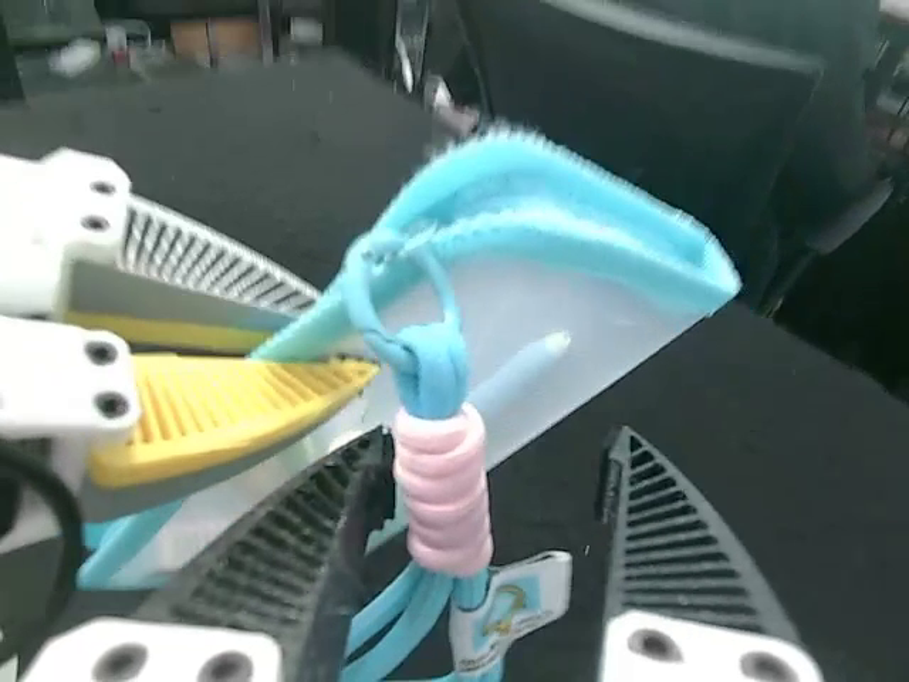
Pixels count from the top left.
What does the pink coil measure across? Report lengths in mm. 17 millimetres
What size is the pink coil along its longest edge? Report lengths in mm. 30 millimetres
